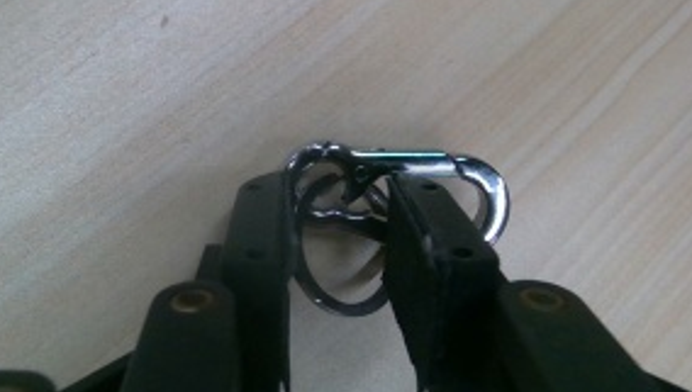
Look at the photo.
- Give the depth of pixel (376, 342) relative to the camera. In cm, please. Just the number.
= 12.2
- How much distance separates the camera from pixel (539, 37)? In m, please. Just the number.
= 0.138
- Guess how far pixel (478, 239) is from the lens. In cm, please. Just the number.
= 7.9
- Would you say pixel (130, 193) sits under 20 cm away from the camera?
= yes
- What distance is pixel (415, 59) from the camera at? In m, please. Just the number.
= 0.125
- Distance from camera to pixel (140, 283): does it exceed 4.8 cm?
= yes
